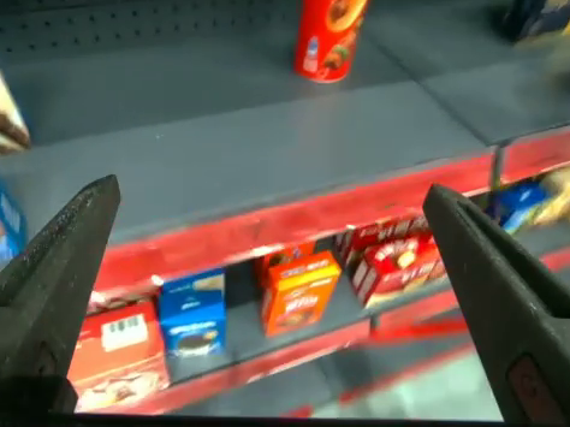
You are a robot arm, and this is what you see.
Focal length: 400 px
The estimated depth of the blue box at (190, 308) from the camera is 580 millimeters.
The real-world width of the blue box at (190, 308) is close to 90 millimeters.
